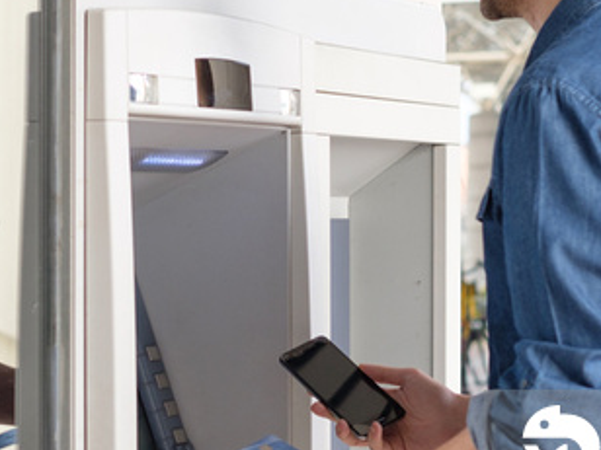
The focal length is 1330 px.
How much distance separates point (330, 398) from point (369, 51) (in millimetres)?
580

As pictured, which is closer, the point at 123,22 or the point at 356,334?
the point at 123,22

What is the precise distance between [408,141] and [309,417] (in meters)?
0.52

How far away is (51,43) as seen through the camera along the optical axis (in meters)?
1.56

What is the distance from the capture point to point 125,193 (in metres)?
1.57

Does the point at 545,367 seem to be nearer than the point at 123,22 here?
Yes

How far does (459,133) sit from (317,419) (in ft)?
2.03

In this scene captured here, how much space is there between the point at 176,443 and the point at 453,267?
593 mm

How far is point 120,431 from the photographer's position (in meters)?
1.58

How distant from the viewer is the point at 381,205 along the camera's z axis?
228cm

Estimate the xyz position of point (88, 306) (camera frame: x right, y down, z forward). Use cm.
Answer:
(-25, 10, 158)

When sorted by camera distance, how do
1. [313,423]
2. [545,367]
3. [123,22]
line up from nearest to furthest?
[545,367] < [123,22] < [313,423]

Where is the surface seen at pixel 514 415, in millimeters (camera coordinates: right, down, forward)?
(207, 186, 1339)

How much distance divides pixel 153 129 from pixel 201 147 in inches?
6.3

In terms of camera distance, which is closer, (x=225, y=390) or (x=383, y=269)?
(x=225, y=390)

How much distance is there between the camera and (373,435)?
5.92 ft

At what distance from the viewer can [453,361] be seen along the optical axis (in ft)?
7.40

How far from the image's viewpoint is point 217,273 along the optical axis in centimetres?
191

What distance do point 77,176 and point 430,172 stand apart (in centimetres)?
82

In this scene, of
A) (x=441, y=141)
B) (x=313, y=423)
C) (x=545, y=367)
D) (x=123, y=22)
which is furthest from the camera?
(x=441, y=141)

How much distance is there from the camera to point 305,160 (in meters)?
1.84

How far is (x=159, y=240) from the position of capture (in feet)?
6.43

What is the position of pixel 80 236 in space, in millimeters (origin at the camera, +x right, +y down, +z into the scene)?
(-260, 14, 1563)
